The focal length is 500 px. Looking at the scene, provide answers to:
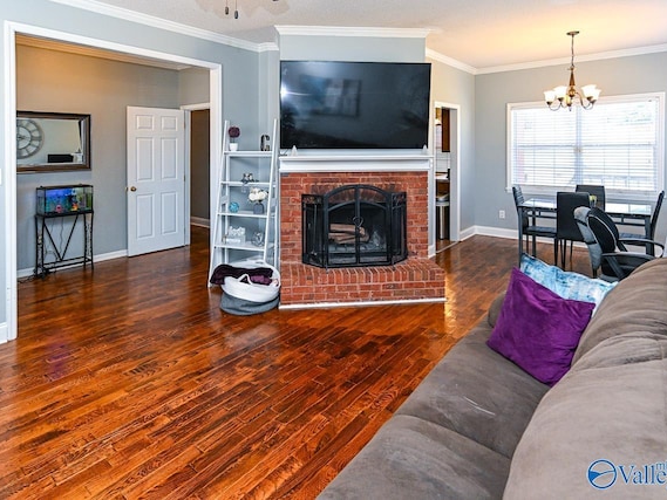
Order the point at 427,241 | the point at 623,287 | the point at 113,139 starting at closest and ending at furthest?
1. the point at 623,287
2. the point at 427,241
3. the point at 113,139

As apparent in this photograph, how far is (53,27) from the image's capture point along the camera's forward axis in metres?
3.73

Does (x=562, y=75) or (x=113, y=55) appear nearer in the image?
(x=113, y=55)

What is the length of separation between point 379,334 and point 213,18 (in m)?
3.13

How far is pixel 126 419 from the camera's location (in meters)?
2.52

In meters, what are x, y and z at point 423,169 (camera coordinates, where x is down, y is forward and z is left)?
(-0.83, 5.16, -0.92)

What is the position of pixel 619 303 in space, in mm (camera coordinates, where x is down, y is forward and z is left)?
(173, 1628, -915)

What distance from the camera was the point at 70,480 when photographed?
203 cm

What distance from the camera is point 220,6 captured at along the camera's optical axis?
4.17 metres

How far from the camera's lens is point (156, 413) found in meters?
2.58

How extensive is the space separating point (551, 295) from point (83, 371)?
8.82 ft

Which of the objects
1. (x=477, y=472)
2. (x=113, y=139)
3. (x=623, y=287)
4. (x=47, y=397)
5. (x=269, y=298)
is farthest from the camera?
(x=113, y=139)

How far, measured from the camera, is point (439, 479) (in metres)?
1.26

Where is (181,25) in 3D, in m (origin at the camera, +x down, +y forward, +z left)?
(-2.09, 4.65, 1.41)

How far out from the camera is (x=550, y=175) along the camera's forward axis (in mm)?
7342

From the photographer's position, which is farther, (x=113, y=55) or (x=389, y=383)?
(x=113, y=55)

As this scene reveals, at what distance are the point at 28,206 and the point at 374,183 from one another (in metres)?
3.79

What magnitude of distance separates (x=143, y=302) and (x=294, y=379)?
7.17ft

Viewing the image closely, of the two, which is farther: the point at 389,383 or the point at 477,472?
the point at 389,383

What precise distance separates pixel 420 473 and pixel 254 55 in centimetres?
519

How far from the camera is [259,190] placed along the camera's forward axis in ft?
17.6

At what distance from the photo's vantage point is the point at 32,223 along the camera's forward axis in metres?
5.54

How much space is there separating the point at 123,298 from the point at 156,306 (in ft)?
1.50
